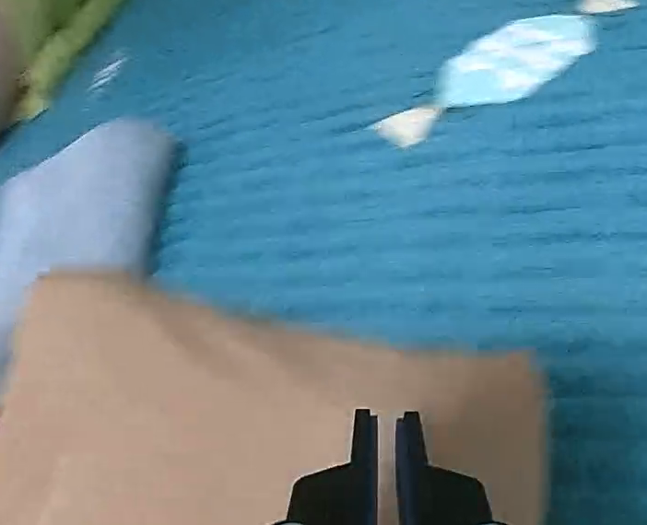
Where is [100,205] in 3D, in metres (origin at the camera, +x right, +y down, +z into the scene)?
(-0.162, -0.042, 0.391)

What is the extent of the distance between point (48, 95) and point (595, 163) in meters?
0.671

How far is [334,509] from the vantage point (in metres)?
0.082

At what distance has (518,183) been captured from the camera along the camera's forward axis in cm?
27.1

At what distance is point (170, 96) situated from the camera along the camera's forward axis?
492 millimetres

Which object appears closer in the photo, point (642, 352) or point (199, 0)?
point (642, 352)

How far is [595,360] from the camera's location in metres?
0.212

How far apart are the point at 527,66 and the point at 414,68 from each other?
7.6cm

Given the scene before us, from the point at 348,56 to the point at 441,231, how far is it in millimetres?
178

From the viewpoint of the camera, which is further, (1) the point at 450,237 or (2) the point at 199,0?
(2) the point at 199,0

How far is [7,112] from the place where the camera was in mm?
695

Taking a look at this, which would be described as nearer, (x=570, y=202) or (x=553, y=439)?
(x=553, y=439)

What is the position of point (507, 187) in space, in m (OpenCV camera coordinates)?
(0.092, -0.038, 0.273)

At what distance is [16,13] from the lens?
23.82 inches

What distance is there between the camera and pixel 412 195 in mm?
300

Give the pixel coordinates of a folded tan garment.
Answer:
(227, 414)

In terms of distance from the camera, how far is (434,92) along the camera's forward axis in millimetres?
330

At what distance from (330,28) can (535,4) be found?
16.2cm
